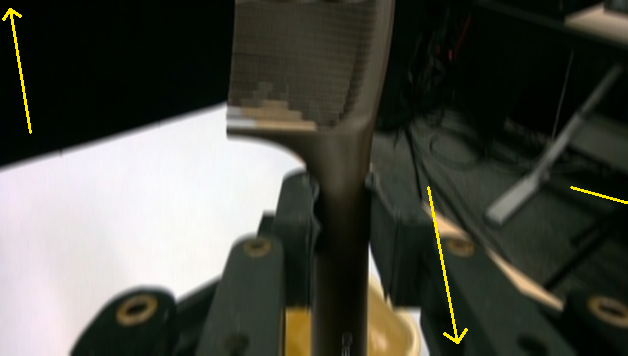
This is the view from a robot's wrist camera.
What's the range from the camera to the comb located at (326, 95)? 0.096 meters
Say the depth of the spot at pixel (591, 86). 1.236 meters
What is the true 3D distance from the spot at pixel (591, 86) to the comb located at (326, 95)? 1.598 meters
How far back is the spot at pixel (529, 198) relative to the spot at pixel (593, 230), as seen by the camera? 0.319 meters
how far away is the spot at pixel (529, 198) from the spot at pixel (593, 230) 0.331 meters
